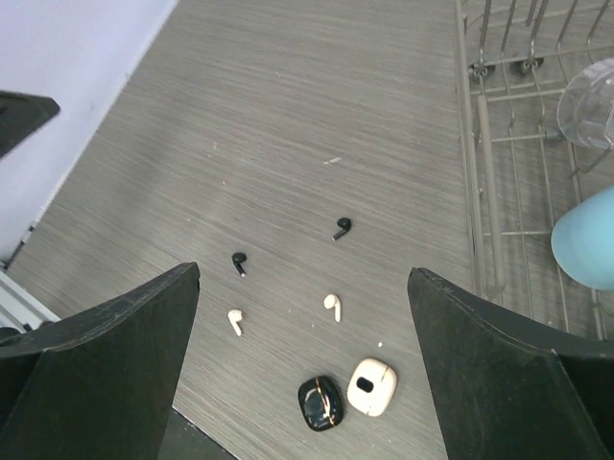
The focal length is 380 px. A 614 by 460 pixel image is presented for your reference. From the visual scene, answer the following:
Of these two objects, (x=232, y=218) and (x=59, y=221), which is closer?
(x=232, y=218)

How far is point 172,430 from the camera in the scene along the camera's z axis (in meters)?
0.453

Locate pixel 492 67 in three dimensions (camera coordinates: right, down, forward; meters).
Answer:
(0.228, -0.201, 0.461)

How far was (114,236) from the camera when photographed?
566 mm

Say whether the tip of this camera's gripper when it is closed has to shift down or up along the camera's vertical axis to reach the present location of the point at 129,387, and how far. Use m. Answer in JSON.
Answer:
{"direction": "down", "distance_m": 0.022}

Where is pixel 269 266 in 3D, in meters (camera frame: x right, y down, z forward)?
(-0.050, 0.048, 0.482)

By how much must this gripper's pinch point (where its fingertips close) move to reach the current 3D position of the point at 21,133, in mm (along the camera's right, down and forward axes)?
(-210, -89, 126)

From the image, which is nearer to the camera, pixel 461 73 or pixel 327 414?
pixel 461 73

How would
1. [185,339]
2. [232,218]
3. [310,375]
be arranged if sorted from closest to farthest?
[185,339] → [310,375] → [232,218]

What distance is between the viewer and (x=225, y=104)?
0.581 m

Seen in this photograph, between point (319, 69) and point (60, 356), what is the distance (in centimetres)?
55.2

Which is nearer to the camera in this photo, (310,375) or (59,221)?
(310,375)

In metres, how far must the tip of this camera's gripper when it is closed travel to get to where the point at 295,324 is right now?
0.316

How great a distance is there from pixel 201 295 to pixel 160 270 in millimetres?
79

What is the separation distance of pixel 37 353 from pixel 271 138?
0.500 metres

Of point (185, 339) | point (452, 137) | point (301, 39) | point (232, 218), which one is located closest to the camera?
point (185, 339)

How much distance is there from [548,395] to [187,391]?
1.563 feet

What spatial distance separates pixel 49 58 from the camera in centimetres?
60.0

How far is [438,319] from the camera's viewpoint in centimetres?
11.4

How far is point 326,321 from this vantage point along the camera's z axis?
17.38 inches

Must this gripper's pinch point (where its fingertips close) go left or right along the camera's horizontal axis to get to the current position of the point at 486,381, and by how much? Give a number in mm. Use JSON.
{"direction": "right", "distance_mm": 43}

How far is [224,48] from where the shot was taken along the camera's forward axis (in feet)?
2.027

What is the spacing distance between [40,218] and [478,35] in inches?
28.61

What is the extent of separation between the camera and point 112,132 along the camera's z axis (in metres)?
0.632

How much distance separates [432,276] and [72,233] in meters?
0.624

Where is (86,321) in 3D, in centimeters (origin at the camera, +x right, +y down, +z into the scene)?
(-5.2, 2.2, 8.7)

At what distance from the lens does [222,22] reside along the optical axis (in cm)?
63.8
